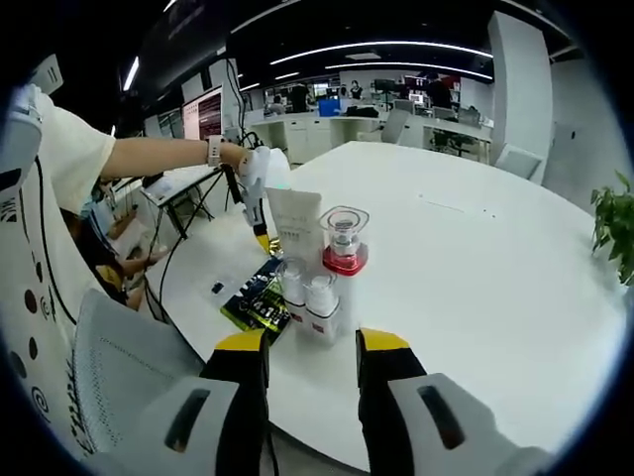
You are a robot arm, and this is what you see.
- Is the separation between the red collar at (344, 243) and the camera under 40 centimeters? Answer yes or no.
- Yes
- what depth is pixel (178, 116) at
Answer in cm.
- 372.9 centimeters
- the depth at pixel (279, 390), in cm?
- 20.0 centimeters
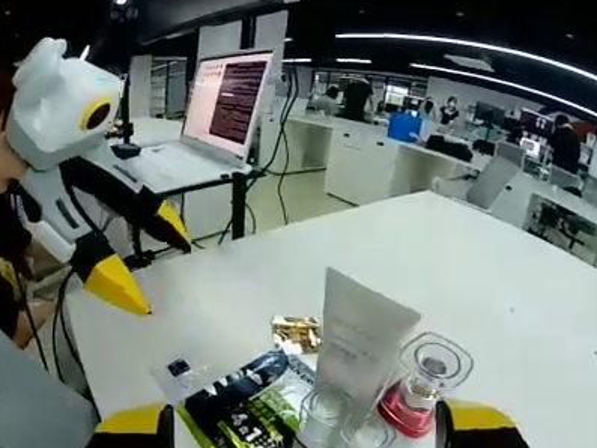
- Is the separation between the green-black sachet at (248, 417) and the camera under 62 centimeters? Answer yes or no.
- Yes
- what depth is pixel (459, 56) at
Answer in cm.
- 444.8 centimeters
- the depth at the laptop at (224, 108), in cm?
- 64.7 centimeters
